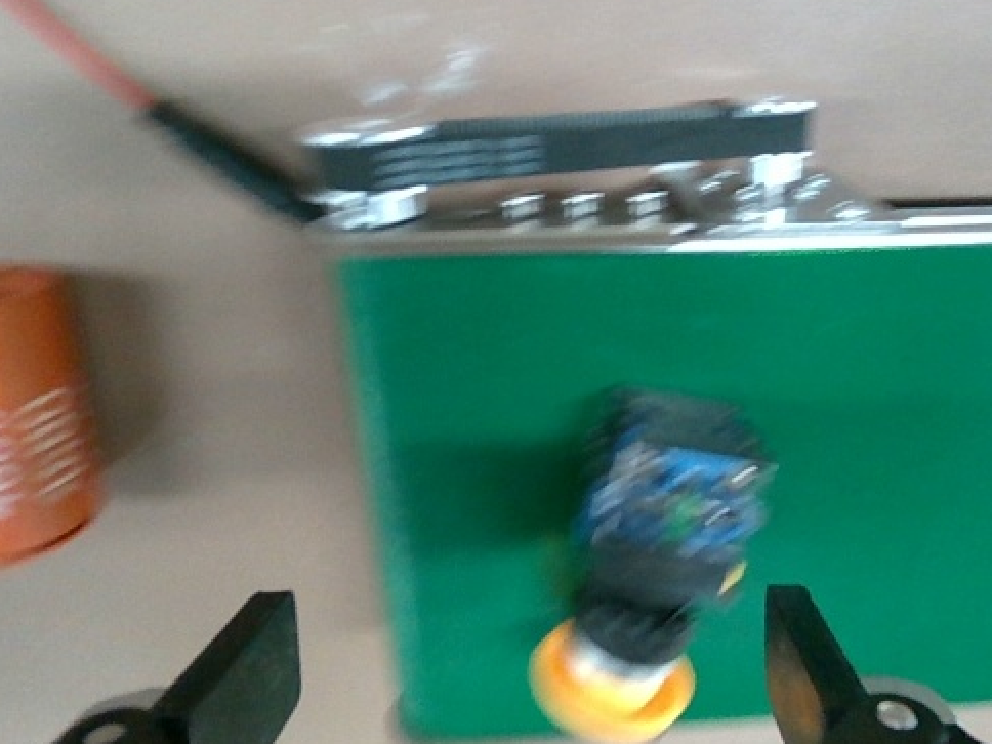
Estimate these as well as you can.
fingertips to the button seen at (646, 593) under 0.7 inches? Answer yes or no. no
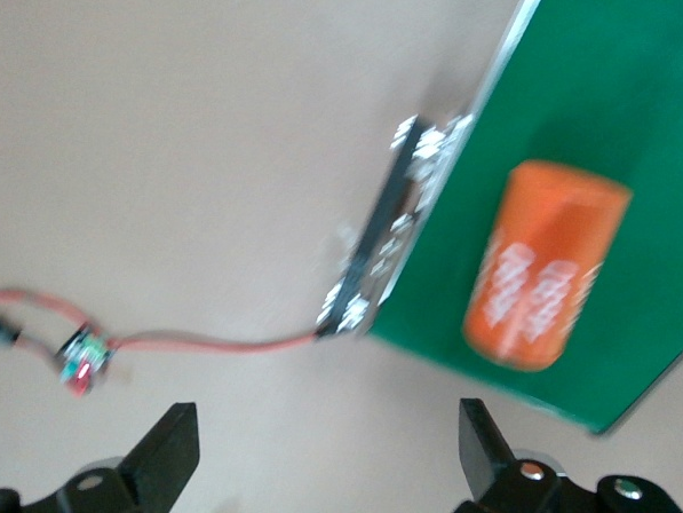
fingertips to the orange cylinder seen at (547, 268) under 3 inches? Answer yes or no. no
